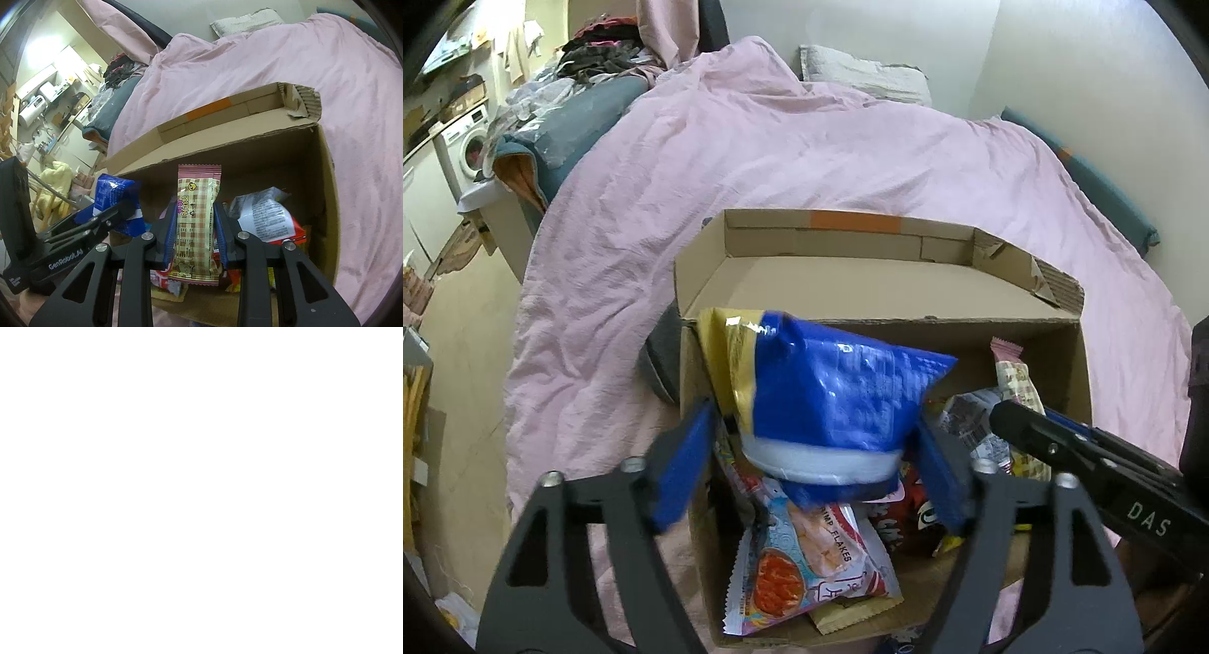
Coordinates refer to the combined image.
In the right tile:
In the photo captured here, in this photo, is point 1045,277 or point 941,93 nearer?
point 1045,277

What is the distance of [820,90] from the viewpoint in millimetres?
731

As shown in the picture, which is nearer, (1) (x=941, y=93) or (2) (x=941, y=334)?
(2) (x=941, y=334)

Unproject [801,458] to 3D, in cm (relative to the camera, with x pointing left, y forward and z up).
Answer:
(0.2, 8.9, -4.1)

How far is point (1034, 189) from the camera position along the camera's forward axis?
63.5 cm

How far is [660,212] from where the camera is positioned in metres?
0.345

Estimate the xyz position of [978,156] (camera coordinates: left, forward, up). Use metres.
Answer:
(-0.481, 0.693, 0.474)

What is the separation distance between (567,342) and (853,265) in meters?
0.294

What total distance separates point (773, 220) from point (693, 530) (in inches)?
10.39

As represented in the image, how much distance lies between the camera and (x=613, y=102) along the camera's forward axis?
343 millimetres

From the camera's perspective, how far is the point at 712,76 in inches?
20.45

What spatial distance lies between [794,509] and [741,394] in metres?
0.084

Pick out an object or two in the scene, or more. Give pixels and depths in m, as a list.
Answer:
- blue snack bag (831, 392): 0.093 m
- pink bedcover (756, 174): 0.442 m
- cardboard box (906, 296): 0.189 m

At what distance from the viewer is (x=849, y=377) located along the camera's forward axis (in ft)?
0.313

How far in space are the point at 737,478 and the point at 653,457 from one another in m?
0.089

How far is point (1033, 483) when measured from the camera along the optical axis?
61 mm

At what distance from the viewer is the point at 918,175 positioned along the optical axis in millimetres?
526

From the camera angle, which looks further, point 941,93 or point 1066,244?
point 941,93
